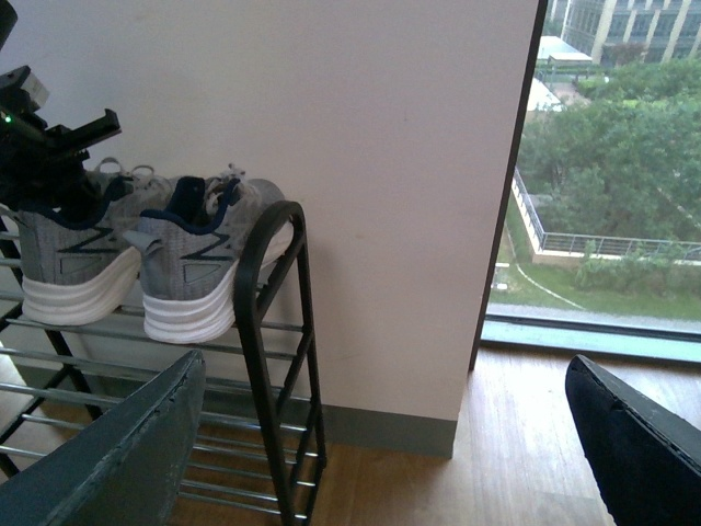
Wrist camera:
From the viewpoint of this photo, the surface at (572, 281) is 103.7 centimetres away.
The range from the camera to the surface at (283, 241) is 45.7 centimetres.
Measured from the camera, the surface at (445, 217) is 54.1 centimetres away.
